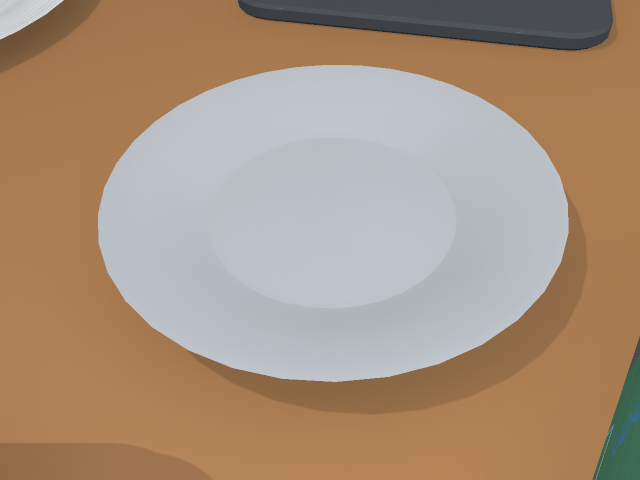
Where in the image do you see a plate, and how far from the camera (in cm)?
[333, 223], 24.0 cm

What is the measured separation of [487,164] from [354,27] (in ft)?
0.49

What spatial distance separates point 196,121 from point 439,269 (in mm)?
126

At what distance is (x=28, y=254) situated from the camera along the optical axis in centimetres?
23.9

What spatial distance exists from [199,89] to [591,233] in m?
0.20

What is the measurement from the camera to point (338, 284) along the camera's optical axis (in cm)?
21.8

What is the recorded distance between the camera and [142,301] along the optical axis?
0.646 feet

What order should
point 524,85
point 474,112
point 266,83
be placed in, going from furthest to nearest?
point 524,85 → point 266,83 → point 474,112

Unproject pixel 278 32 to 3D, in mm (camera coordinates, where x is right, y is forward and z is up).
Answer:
(-24, 359, 121)

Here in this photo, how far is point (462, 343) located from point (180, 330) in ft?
0.28

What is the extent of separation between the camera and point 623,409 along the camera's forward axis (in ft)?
0.56

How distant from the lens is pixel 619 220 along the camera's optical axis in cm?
24.2

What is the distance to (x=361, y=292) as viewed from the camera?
21.5cm

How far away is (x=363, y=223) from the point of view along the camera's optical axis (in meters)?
0.24

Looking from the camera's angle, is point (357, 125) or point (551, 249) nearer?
point (551, 249)

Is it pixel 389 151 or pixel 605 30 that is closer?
pixel 389 151

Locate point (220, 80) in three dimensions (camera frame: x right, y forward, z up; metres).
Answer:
(-0.052, 0.324, 0.084)

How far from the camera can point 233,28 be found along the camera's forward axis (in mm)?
364
